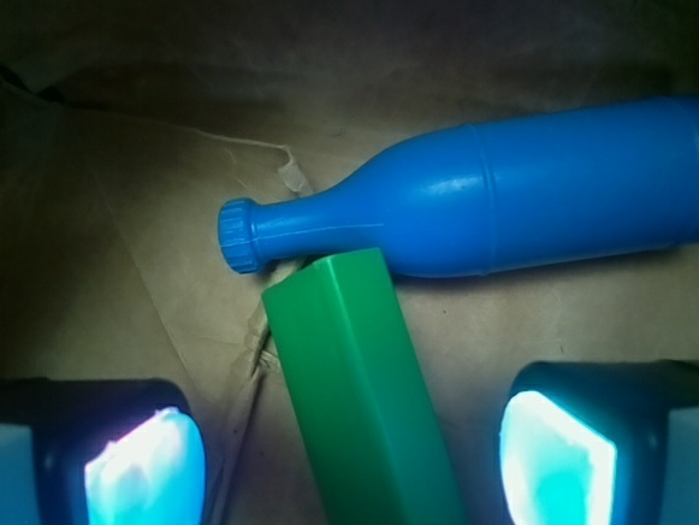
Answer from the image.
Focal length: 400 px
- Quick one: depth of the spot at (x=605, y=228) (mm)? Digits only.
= 76
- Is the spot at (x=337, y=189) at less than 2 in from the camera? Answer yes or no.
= no
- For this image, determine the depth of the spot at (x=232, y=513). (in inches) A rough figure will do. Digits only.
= 4
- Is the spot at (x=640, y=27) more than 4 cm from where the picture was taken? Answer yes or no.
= yes
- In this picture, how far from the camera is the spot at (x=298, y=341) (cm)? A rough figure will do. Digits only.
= 8
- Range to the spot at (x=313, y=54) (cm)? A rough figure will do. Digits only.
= 10
